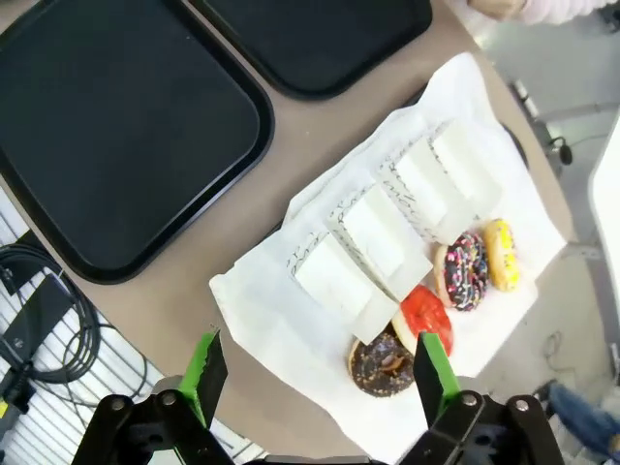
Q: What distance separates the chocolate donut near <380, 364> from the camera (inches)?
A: Approximately 12.4 in.
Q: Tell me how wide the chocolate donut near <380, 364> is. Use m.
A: That'd be about 0.059 m.
